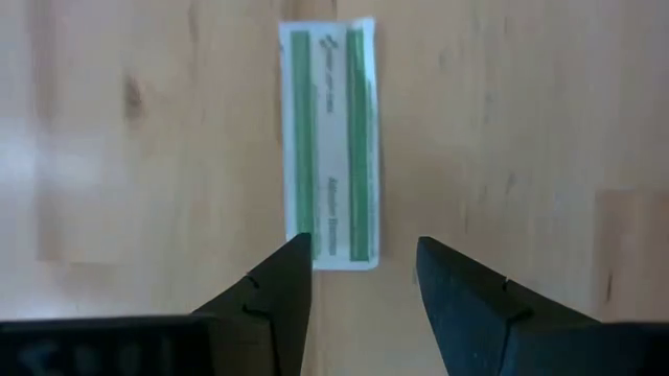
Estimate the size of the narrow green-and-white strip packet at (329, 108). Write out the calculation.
Actual size ≈ 9.2 cm
Edge pixels: (327, 22), (335, 270)
Apparent size = √((335 − 327)² + (270 − 22)²) = 248 px
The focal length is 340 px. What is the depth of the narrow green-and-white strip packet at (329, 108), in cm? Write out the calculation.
Depth = focal length × actual size ÷ apparent size = 340 × 9.2 ÷ 248 = 12.6 cm
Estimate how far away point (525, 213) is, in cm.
11.7
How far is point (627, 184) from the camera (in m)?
0.111
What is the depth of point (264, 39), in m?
0.128
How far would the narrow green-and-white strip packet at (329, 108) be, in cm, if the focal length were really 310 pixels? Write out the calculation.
Depth = focal length × actual size ÷ apparent size = 310 × 9.2 ÷ 248 = 11.5 cm
